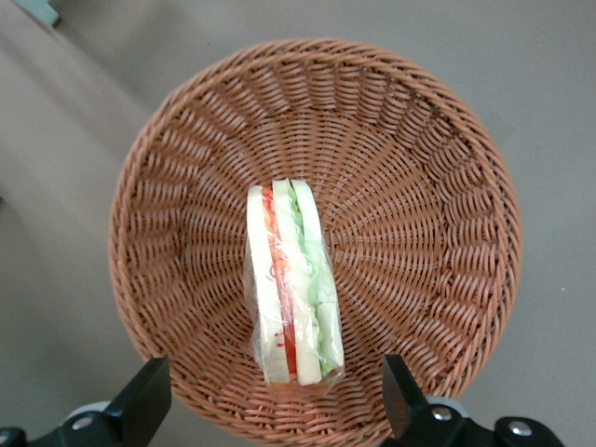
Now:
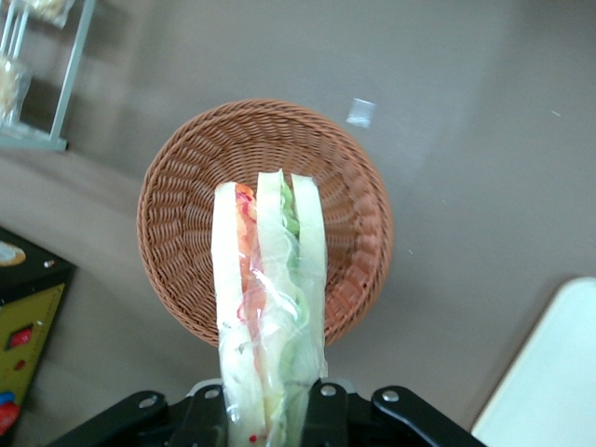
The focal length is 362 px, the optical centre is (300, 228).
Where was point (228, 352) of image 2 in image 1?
moved
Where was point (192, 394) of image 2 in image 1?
on the gripper
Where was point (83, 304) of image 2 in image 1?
out of view
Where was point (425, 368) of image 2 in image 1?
out of view
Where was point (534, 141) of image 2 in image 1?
out of view
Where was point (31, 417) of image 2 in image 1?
out of view
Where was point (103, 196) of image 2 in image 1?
[85, 112]
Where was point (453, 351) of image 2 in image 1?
out of view
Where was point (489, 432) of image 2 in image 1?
out of view
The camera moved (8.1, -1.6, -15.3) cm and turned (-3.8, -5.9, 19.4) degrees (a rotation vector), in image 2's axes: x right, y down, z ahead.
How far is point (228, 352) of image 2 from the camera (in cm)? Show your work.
Same point in image 1: it moved, so can't triangulate
Depth by eye ≈ 12.6 cm
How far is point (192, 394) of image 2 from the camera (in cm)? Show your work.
Same point in image 1: it moves with the camera, so can't triangulate
Depth by eye ≈ 11.5 cm
